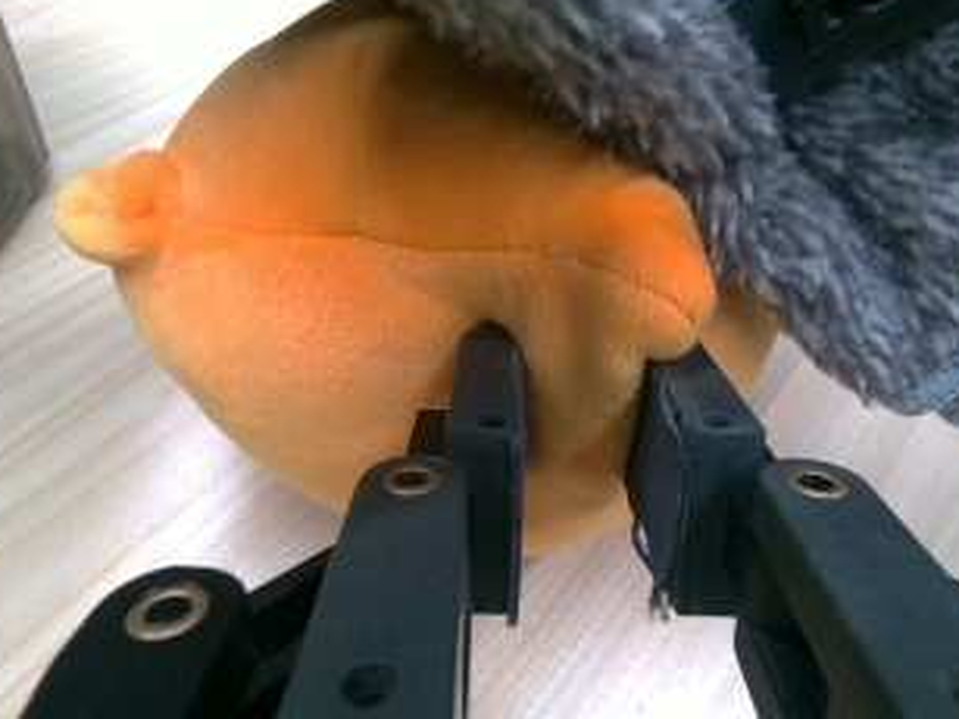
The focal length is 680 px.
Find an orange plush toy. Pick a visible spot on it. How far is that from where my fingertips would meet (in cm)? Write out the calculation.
Where the fingertips would meet: at (573, 389), depth: about 11.4 cm
Orange plush toy: at (385, 345), depth: about 9.7 cm
Ahead = object depth - fingertip depth = 9.7 - 11.4 = -1.7 cm
Right of the fingertips: about -2.8 cm
Down from the fingertips: about -0.7 cm
Straight-line distance = sqrt(ahead^2 + right^2 + down^2) = sqrt((-1.7)^2 + (-2.8)^2 + (-0.7)^2) = 3.3 cm
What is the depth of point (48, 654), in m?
0.141
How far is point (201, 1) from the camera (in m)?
0.285
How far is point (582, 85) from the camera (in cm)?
8.6
